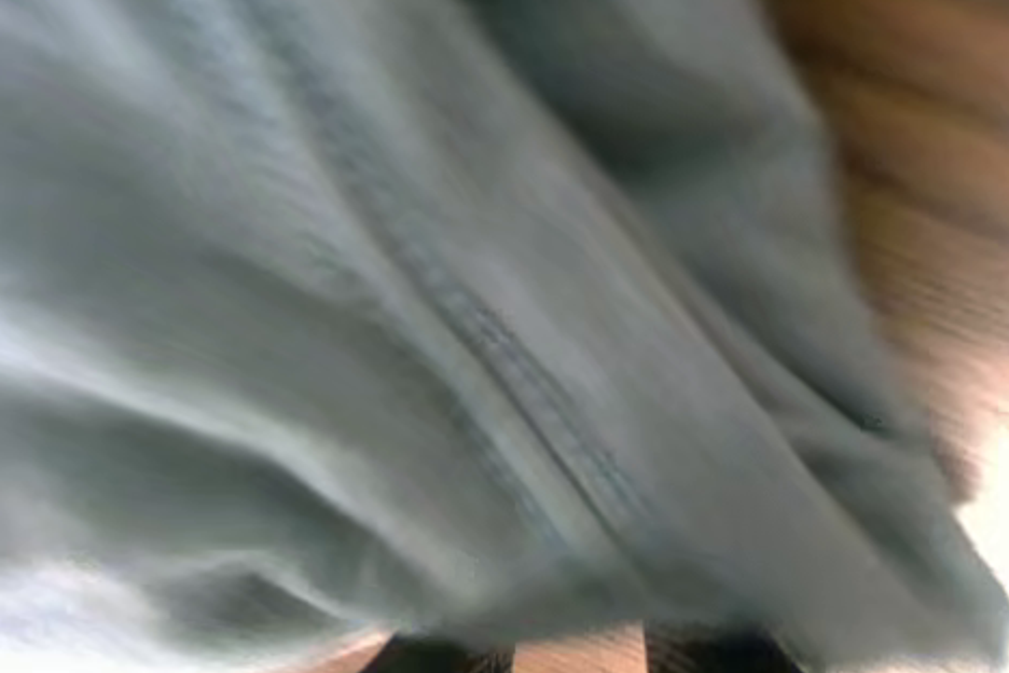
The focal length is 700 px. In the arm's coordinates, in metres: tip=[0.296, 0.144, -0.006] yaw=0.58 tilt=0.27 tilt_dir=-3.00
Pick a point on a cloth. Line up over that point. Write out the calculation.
Cloth: at (391, 350)
Spot straight below the gripper: (576, 572)
Offset right in the picture ≈ -0.018 m
Offset up in the picture ≈ 0.035 m
Picture right, in the arm's axes = (cos(yaw), sin(yaw)) = (cos(0.58), sin(0.58)) = (0.836, 0.548)
Picture up, in the arm's axes = (-sin(yaw), cos(yaw)) = (-0.548, 0.836)
Move = offset right × picture right + offset up × picture up = -0.018 × (0.836, 0.548) + 0.035 × (-0.548, 0.836) = (-0.034, 0.019) m
Goal = tip + move = (0.296, 0.144) + (-0.034, 0.019) = (0.262, 0.163) m
Length of the move = √((-0.034)² + 0.019²) = 0.039 m
Lined up to begin with (within 0.02 m)? 0.039 ≥ 0.02, so no
